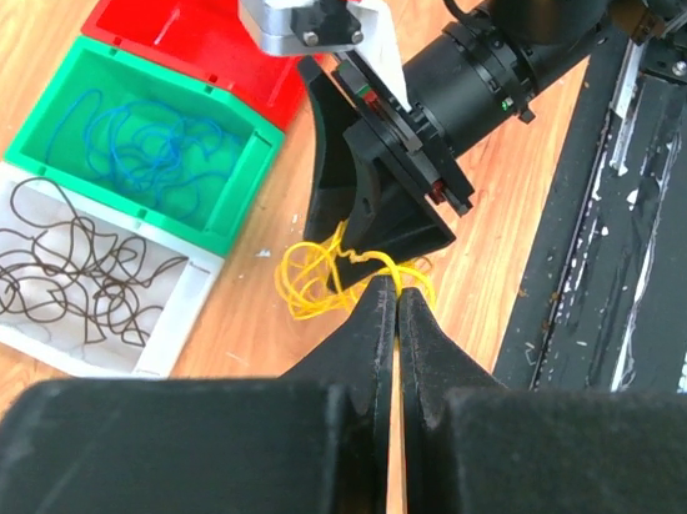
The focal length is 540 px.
* **the green plastic bin at <211, 159> length estimate:** 18.4 centimetres
* **the green plastic bin at <211, 159> width, estimated:** 11.9 centimetres
